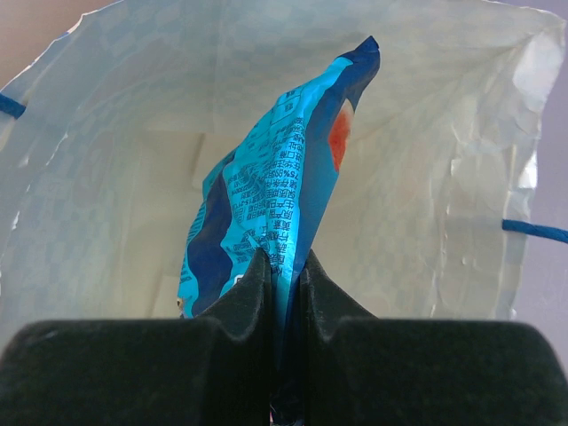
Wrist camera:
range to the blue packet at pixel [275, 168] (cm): 12.6
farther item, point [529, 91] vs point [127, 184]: point [127, 184]
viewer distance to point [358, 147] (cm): 34.3
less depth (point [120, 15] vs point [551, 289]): point [120, 15]
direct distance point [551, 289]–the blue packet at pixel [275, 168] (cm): 34.3
